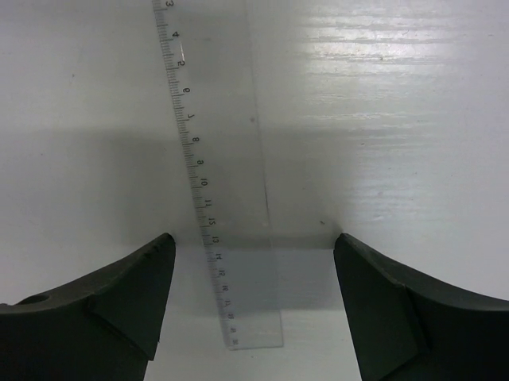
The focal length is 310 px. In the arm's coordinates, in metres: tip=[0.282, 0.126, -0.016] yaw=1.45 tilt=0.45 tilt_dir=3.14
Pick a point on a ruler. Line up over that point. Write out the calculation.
Ruler: at (203, 36)
Going straight down, the gripper lands at: (254, 240)
Gap right in the image ≈ -0.018 m
Gap up in the image ≈ 0.088 m
Image right, in the arm's axes = (cos(yaw), sin(yaw)) = (cos(1.45), sin(1.45)) = (0.121, 0.993)
Image up, in the arm's axes = (-sin(yaw), cos(yaw)) = (-0.993, 0.121)
Move = gap right * image right + gap up * image up = -0.018 * (0.121, 0.993) + 0.088 * (-0.993, 0.121) = (-0.090, -0.007) m
Goal = tip + move = (0.282, 0.126) + (-0.090, -0.007) = (0.192, 0.119) m
Distance to move = sqrt((-0.090)^2 + (-0.007)^2) = 0.090 m
Lined up already (within 0.02 m)? 0.090 >= 0.02, so no
